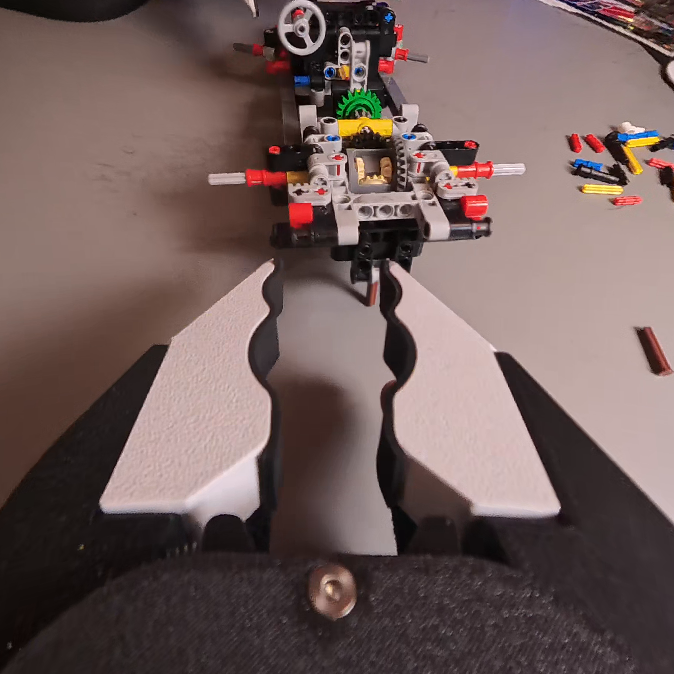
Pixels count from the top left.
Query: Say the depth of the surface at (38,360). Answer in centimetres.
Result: 17.4 centimetres.
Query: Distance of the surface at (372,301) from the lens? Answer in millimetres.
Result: 193 millimetres.
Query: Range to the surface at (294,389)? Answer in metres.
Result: 0.176 metres.
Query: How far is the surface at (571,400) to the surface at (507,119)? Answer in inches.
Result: 7.9 inches.
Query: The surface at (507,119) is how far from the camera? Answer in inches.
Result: 10.7 inches.
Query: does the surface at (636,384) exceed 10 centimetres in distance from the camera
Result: Yep.
